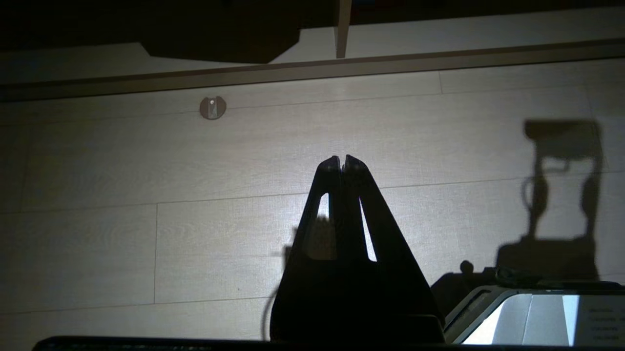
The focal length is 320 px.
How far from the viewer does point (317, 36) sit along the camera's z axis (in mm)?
635

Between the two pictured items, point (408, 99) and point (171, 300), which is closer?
point (171, 300)

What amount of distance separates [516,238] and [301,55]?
0.560m

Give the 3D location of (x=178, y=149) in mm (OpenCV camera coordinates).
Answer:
(-291, -62, 684)

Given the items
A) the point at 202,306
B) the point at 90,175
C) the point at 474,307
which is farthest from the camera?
the point at 90,175

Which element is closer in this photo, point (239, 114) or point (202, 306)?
point (202, 306)

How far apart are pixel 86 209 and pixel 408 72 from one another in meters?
0.752

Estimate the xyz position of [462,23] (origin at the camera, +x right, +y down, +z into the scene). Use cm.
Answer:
(29.7, -31.1, 63.2)

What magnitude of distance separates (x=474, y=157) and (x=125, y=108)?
0.765 m

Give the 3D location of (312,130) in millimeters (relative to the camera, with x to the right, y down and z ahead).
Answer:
(-2, -103, 681)

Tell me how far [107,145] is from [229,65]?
1.078 feet

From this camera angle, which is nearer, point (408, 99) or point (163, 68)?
point (163, 68)

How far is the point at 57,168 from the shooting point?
688 mm

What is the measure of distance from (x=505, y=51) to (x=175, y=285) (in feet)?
2.661

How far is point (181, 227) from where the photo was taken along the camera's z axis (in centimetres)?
65.1

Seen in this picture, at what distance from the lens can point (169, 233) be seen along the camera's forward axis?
650 mm

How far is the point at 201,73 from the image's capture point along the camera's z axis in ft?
2.119

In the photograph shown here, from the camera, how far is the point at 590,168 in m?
0.647

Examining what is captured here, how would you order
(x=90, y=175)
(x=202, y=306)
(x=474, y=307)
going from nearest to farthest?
(x=474, y=307) < (x=202, y=306) < (x=90, y=175)

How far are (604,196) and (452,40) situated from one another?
1.437ft

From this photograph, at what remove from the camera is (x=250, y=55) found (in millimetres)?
634

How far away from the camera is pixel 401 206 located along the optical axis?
0.645m

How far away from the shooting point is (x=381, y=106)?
27.01 inches
